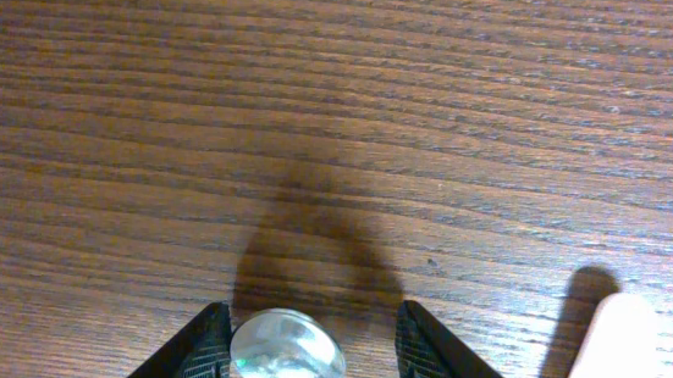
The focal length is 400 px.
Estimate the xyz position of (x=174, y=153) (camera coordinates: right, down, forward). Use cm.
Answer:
(-4.0, -0.9, 9.4)

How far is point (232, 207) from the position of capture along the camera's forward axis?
0.315 feet

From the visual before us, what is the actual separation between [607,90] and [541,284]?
4.6cm

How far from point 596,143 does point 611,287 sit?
34 mm

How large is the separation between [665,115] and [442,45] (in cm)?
5.1

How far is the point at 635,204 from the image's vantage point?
0.093 meters

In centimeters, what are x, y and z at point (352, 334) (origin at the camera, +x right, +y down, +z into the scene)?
(0.4, 3.7, 10.0)

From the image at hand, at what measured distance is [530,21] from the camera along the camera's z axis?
87mm

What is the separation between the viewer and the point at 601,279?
96mm

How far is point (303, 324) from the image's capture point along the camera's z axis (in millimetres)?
94

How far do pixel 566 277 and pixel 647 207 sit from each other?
0.024m

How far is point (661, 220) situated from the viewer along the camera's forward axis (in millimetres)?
93

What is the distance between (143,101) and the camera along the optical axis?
0.093m

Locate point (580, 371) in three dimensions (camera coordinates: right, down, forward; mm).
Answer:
(59, 44, 100)

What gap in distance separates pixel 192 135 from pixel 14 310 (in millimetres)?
71

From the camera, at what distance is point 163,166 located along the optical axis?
0.312 feet

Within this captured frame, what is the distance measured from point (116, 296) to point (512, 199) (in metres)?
0.102

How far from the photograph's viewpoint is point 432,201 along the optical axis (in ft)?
0.309
